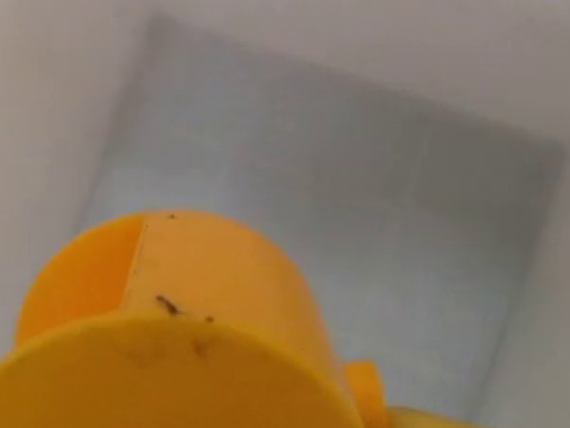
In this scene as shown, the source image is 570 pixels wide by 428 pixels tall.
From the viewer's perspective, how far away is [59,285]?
0.262ft

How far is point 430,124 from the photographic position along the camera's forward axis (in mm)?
169

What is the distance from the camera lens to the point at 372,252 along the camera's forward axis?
0.170m

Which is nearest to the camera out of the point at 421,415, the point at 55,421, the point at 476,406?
the point at 55,421

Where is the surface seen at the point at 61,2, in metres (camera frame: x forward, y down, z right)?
(0.118, -0.035, -0.037)

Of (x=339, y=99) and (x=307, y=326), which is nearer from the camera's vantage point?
(x=307, y=326)

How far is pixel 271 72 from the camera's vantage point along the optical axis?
0.170 m

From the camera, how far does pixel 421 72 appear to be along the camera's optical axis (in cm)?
14.6

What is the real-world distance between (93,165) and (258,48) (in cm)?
4.6

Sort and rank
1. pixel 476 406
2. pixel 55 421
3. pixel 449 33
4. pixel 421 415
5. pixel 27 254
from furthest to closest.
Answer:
pixel 476 406 → pixel 27 254 → pixel 449 33 → pixel 421 415 → pixel 55 421

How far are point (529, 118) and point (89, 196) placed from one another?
0.318 ft

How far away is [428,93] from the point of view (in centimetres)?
16.0

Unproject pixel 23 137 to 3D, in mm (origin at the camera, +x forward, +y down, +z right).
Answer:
(123, -13, -45)

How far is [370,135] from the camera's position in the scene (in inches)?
6.69

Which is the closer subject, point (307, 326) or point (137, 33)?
point (307, 326)

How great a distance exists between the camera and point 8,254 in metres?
0.135

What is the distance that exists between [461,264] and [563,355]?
1.30 inches

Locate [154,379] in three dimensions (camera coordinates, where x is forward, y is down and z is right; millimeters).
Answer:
(61, 13, -11)

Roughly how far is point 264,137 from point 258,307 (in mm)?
106

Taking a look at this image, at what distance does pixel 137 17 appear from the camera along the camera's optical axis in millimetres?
159

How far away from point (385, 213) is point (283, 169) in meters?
0.025

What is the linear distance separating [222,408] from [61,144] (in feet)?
0.306

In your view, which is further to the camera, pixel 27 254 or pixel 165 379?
pixel 27 254
